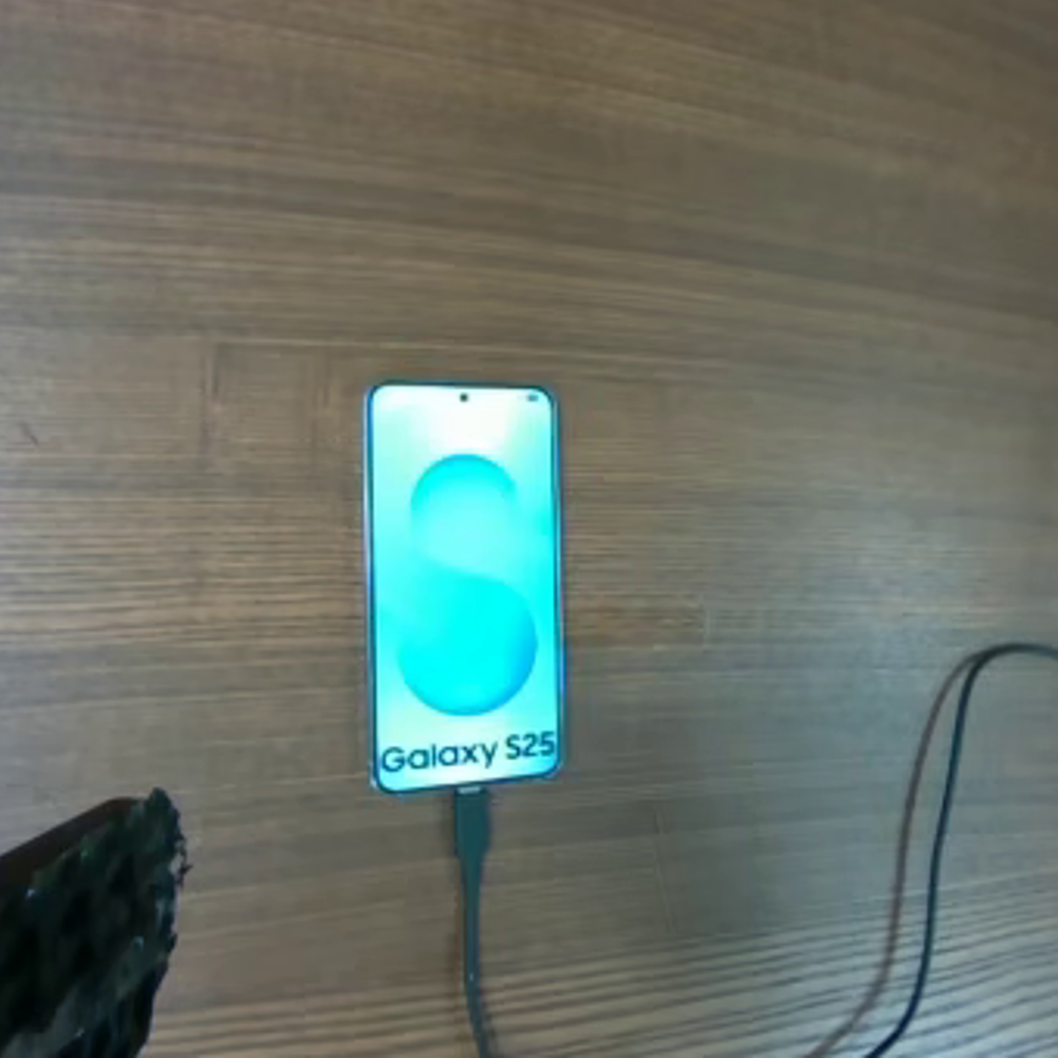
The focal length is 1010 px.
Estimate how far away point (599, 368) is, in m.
0.399
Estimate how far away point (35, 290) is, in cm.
32.0
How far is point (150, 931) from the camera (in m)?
0.095
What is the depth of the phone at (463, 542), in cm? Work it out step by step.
Physical size ≈ 14.4 cm
Edges: (460, 388), (469, 787)
Size in pixels = √((469 - 460)² + (787 - 388)²) = 399 px
Depth = focal length × physical size / size in pixels = 1010 × 14.4 / 399 = 36.5 cm
